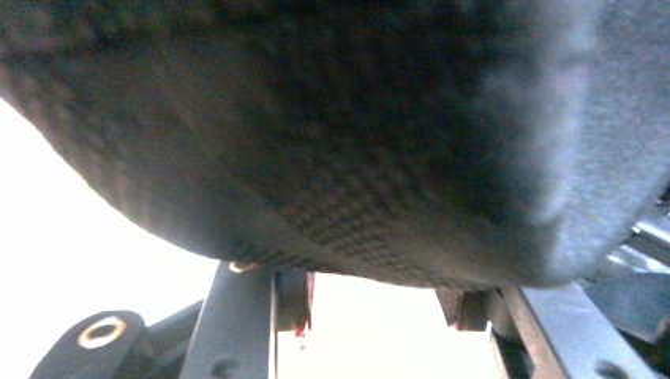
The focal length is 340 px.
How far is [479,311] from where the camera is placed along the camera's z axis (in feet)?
0.24

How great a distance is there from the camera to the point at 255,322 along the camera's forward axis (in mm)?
56

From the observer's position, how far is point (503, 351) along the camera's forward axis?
65mm

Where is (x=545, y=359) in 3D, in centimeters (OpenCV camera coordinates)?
(3.3, 2.7, 5.3)

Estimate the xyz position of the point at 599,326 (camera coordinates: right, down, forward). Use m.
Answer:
(0.043, 0.022, 0.056)

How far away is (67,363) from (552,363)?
0.07m

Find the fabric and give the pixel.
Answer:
[340, 135]

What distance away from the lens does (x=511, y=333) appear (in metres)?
0.07

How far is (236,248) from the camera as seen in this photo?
56mm

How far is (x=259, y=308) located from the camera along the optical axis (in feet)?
0.19

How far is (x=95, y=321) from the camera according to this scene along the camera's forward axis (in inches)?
2.19

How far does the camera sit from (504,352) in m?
0.07

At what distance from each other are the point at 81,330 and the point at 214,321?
0.067ft
